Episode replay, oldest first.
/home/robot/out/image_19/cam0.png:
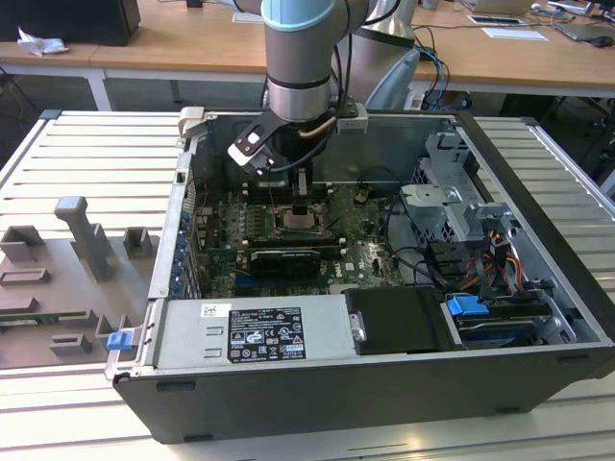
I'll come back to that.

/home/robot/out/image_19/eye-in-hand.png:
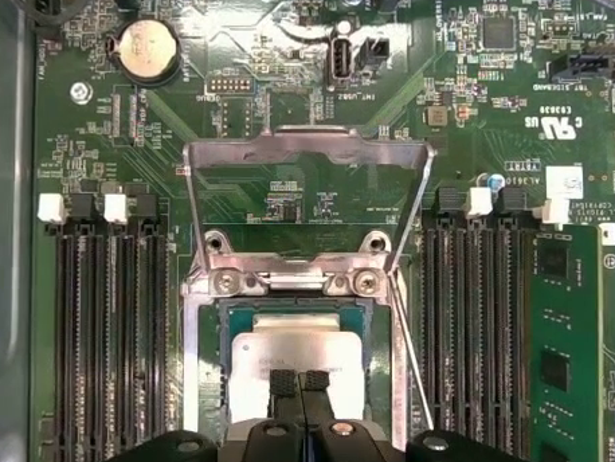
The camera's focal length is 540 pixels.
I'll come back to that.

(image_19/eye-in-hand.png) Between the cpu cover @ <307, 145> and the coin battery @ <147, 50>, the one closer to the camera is the cpu cover.
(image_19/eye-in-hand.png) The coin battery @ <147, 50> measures 24 mm across.
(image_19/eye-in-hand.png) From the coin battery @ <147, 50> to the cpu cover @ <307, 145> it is 81 mm.
